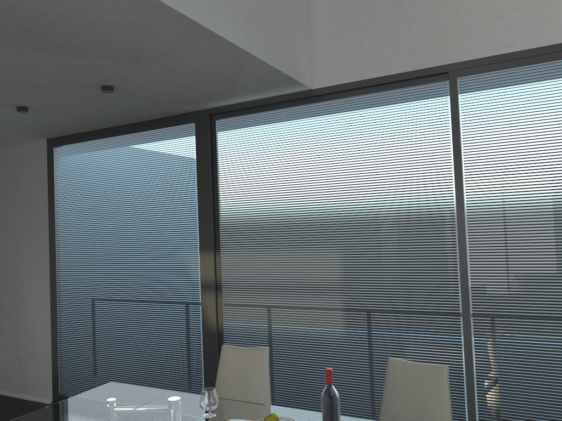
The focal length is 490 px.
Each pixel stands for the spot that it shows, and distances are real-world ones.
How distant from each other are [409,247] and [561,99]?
1277mm

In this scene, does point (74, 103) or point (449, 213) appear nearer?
point (449, 213)

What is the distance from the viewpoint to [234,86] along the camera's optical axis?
3.50 meters

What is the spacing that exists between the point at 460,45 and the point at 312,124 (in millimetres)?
1138

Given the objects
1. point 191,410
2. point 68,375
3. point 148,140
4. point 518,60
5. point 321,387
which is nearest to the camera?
point 191,410

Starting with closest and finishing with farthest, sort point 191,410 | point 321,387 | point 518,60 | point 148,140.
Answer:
1. point 191,410
2. point 518,60
3. point 321,387
4. point 148,140

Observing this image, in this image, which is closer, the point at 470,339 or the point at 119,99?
the point at 470,339

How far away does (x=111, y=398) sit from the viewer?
2.77m

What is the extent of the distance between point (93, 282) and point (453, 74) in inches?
144

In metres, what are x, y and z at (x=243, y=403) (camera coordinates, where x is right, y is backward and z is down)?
(-0.20, -2.60, 1.03)

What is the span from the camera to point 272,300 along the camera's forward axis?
3.78 meters

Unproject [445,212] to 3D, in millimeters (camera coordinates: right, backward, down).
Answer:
(1085, -3213, 13)

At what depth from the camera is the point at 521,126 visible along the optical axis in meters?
2.99

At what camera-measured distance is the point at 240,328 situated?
3.89 metres

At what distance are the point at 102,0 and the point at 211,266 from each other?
2.36 meters

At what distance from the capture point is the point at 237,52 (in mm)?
2830

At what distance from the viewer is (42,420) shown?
97.5 inches

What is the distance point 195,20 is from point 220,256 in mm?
2074

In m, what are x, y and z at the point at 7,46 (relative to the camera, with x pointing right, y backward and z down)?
(-1.46, -2.60, -0.88)

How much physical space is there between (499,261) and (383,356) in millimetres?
999

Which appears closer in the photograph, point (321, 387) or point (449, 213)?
point (449, 213)

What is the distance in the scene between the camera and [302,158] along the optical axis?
3702 mm

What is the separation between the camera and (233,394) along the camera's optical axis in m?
2.87
